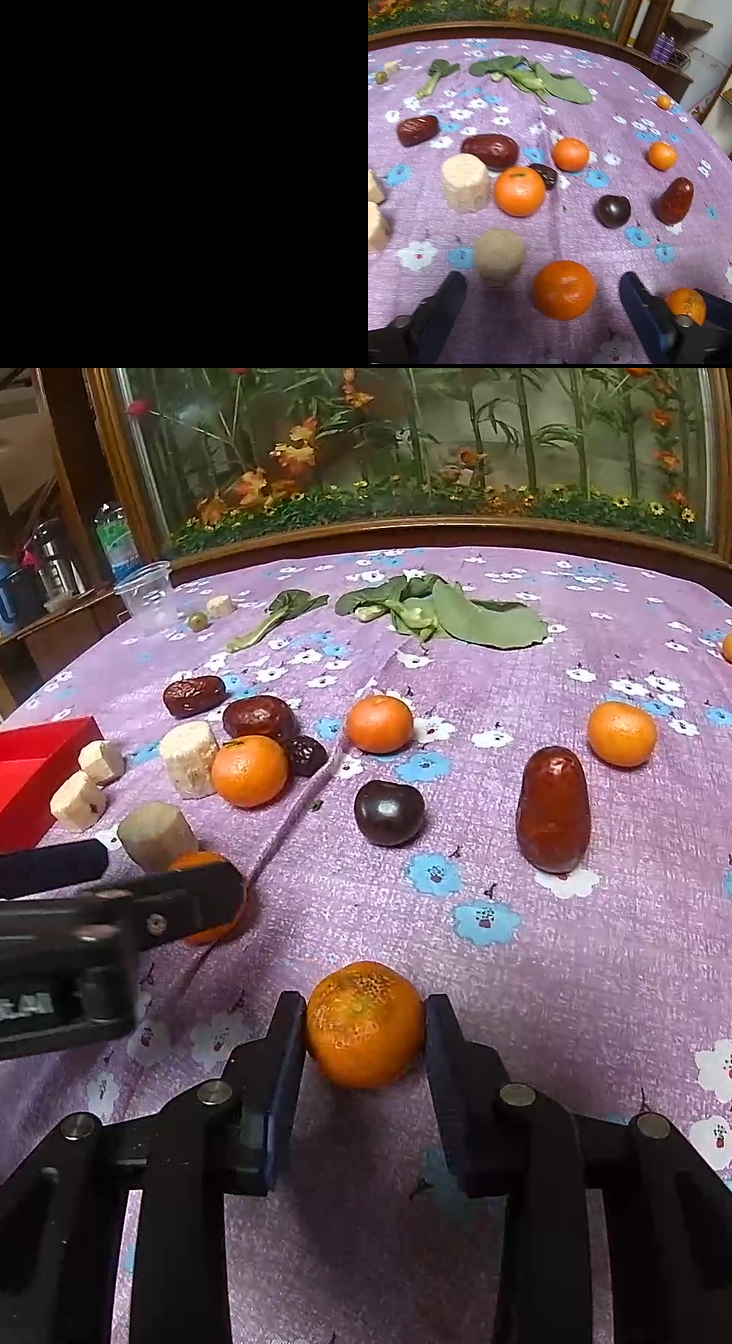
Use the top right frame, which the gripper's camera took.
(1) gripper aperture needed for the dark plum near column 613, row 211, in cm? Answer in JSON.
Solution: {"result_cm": 3.0}
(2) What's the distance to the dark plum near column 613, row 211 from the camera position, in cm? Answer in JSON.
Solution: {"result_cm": 16.5}
